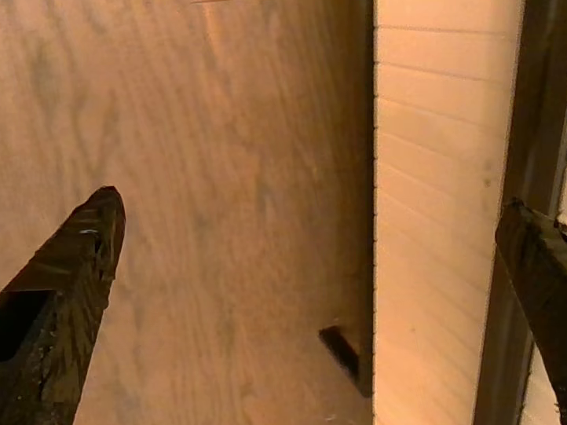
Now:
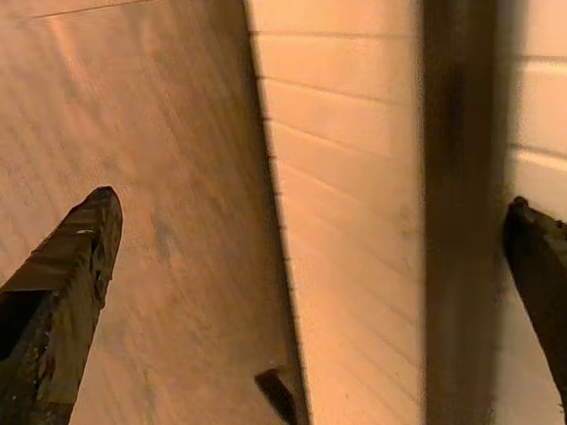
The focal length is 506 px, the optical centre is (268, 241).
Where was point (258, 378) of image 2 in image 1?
[322, 332]
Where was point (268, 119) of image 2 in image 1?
[377, 96]
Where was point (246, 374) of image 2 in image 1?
[313, 326]
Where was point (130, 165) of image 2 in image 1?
[246, 129]
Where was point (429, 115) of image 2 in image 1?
[521, 85]
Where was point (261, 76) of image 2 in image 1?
[377, 62]
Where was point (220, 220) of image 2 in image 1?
[310, 186]
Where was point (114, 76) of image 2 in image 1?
[244, 55]
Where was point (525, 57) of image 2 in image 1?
out of view
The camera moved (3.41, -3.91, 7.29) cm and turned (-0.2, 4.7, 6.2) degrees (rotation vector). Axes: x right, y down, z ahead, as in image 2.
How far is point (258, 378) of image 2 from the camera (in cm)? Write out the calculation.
Same point in image 1: (322, 332)
Lens distortion: small
Corrected for the turn = (322, 332) rotated by (0.2, -4.7, -6.2) degrees = (290, 326)
Disparity in y = 326 − 378 = -52 px
Pixels from centre = 326 − 241 = 85 px
Depth = (focal length × move down − pixels from centre × move ahead) / disparity = (506 × (-3.91) − 85 × 7.29) / (-52) = (-1978.46 − 619.65) / (-52) = -2598.11 / (-52) = 50.0 cm
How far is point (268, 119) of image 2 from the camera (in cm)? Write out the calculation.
Same point in image 1: (377, 96)
Lens distortion: small
Corrected for the turn = (377, 96) rotated by (0.2, -4.7, -6.2) degrees = (318, 87)
Disparity in x = 318 − 268 = 50 px
Pixels from centre = 318 − 268 = 50 px
Depth = (focal length × move right − pixels from centre × move ahead) / disparity = (506 × 3.41 − 50 × 7.29) / 50 = (1725.46 − 364.5) / 50 = 1360.96 / 50 = 27.2 cm
